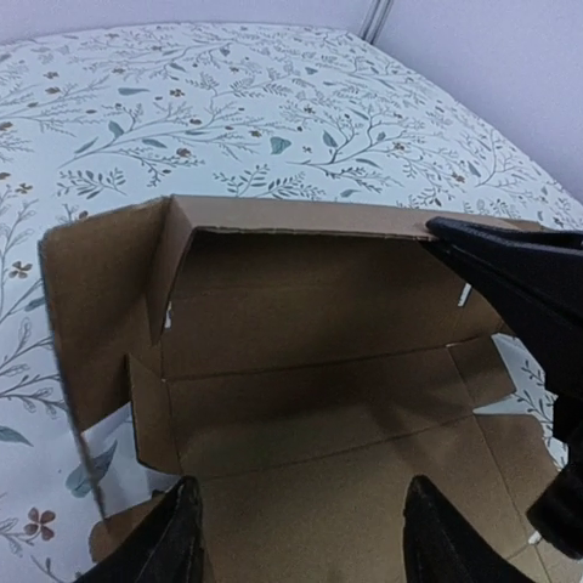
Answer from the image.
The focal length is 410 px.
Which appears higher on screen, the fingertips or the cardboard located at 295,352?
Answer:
the cardboard located at 295,352
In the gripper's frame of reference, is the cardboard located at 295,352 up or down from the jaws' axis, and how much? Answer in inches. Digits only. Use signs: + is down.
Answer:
1.3
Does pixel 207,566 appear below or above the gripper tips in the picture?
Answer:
below
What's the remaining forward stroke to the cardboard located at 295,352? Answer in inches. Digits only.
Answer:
4.5
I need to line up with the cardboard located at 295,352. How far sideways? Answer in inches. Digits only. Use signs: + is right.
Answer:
-0.2
